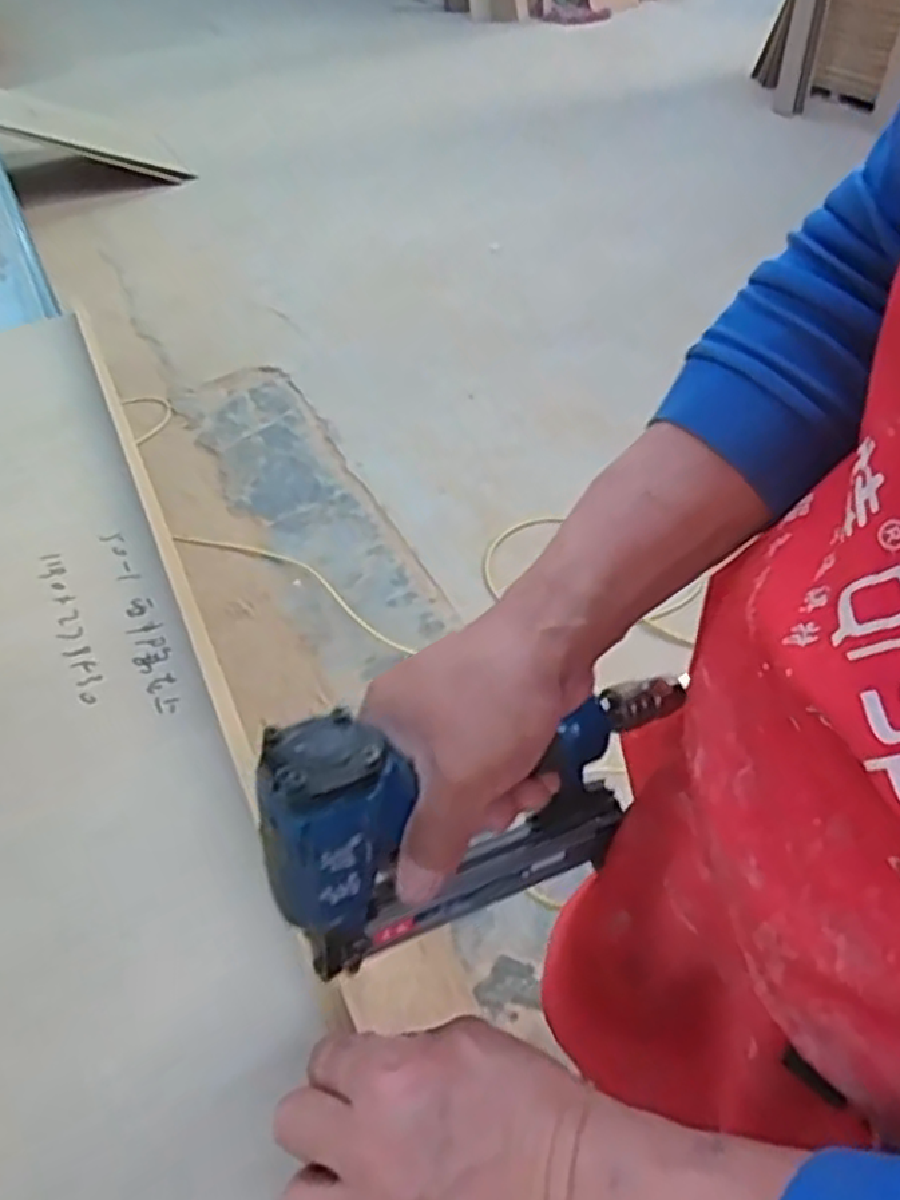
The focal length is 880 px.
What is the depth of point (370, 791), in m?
0.412
